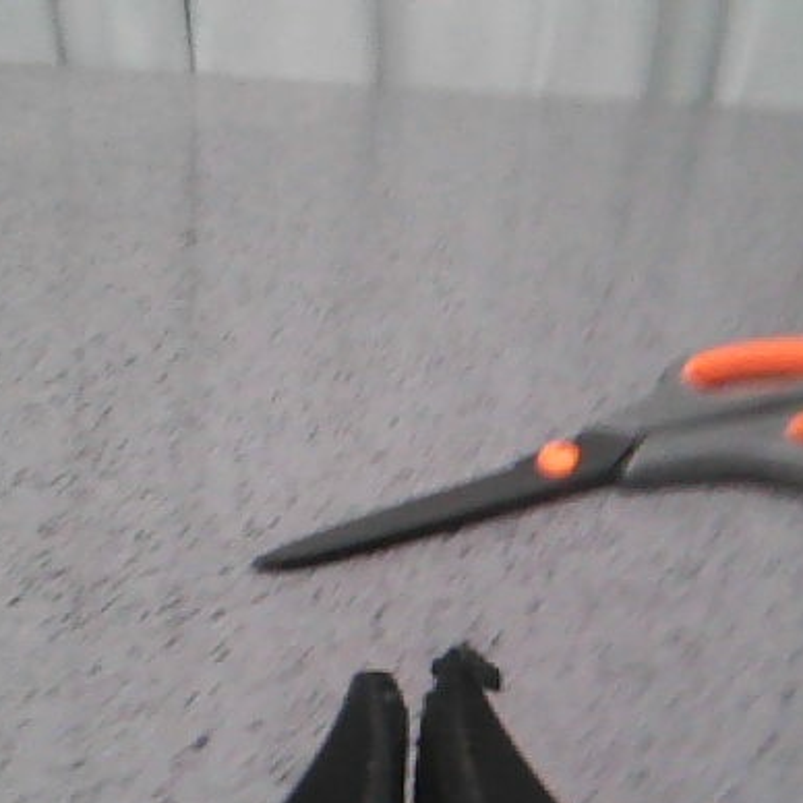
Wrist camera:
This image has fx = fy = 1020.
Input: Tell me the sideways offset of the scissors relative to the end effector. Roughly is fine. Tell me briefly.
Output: Looks like 11 cm right.
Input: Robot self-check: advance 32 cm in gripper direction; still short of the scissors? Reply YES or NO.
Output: NO.
